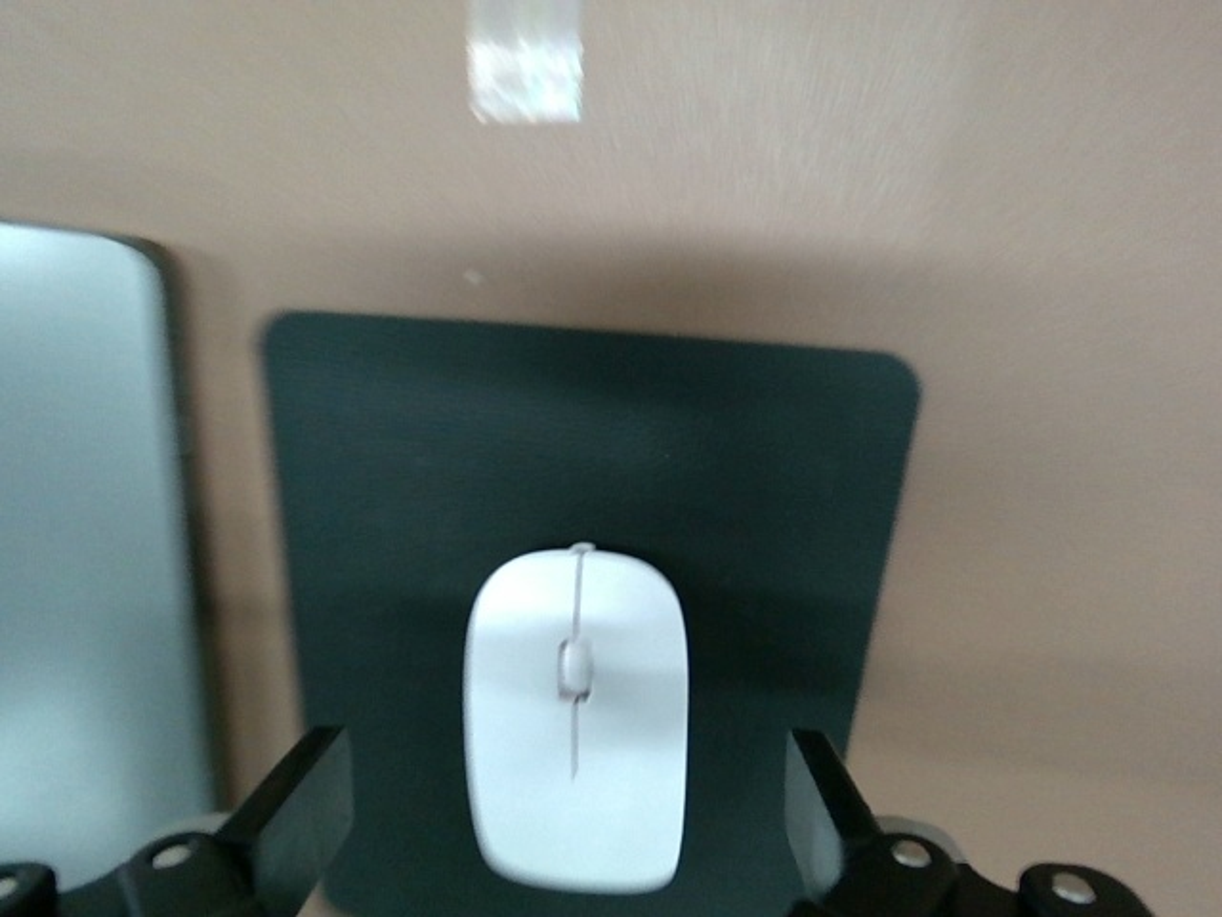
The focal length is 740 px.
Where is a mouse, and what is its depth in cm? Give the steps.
Location: (575, 663)
Opposite edges: (464, 718), (686, 718)
Apparent size = 686 - 464 = 222 px
Actual size ≈ 6.2 cm
Distance = focal length * actual size / apparent size = 740 * 6.2 / 222 = 20.7 cm
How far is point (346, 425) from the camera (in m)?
0.192
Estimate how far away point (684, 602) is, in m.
0.202
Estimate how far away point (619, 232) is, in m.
0.170
